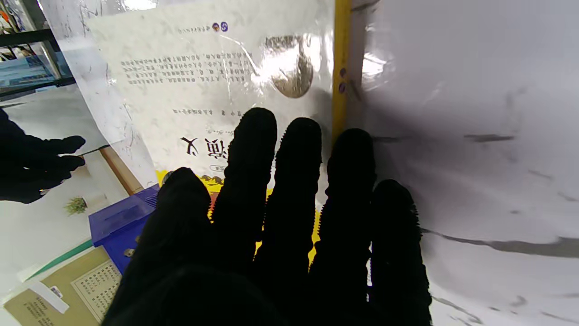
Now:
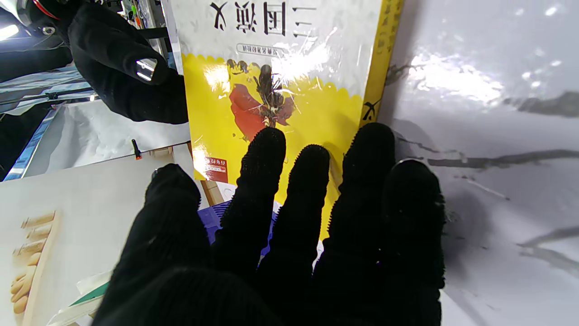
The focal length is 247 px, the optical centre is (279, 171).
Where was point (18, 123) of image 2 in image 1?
out of view
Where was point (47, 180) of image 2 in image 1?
out of view
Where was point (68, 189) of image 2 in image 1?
out of view
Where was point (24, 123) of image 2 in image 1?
out of view
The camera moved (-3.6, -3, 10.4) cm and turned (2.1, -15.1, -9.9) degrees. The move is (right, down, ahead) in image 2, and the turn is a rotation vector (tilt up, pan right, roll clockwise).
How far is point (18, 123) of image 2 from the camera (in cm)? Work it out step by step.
Same point in image 1: out of view, so can't triangulate
Depth: about 375.1 cm
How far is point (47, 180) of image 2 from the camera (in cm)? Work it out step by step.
Same point in image 1: out of view, so can't triangulate
Depth: about 97.3 cm
